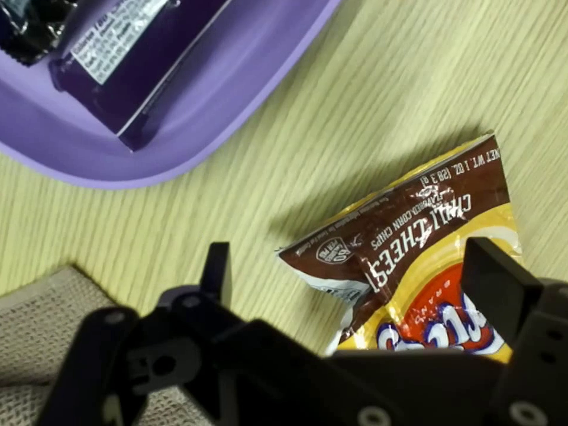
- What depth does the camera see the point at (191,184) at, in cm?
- Its depth is about 21.7 cm.
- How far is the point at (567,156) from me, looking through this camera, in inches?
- Close to 9.2 in.
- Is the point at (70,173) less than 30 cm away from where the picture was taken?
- yes
